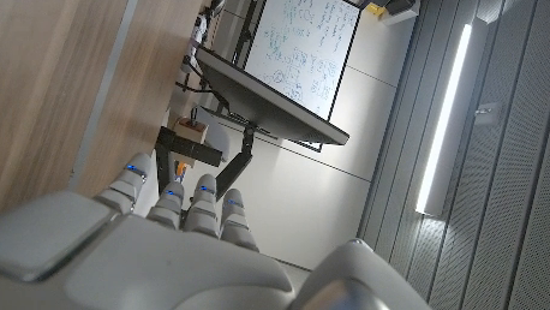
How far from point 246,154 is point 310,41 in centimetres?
163.1

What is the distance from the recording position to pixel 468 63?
1831 mm

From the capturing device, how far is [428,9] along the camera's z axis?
2569 millimetres

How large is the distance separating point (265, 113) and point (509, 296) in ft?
4.70

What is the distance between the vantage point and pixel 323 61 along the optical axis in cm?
217.2

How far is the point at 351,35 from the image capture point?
2222 millimetres

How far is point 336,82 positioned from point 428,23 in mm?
1053

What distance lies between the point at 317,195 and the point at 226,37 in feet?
4.78

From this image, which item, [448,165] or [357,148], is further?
[357,148]

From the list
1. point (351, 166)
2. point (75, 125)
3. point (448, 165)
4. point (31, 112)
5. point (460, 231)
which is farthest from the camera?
point (351, 166)

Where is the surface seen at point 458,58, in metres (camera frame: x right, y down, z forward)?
(1.187, -0.578, 1.856)

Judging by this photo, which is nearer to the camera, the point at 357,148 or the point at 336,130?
the point at 336,130

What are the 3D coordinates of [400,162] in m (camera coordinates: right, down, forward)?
(1.004, 0.064, 2.226)

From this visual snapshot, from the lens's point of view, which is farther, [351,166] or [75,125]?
[351,166]

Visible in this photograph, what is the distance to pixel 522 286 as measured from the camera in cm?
122.6

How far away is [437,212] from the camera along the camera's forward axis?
5.713 ft

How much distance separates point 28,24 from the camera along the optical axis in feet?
0.46

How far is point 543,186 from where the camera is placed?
1288 millimetres

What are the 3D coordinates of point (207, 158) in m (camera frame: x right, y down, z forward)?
(-0.147, 0.007, 0.563)

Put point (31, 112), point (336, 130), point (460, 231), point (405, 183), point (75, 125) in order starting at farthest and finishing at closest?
point (405, 183) → point (460, 231) → point (336, 130) → point (75, 125) → point (31, 112)

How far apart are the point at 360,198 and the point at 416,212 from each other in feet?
1.95

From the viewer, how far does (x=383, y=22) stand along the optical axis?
261.0 cm

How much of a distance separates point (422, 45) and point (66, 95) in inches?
111.02
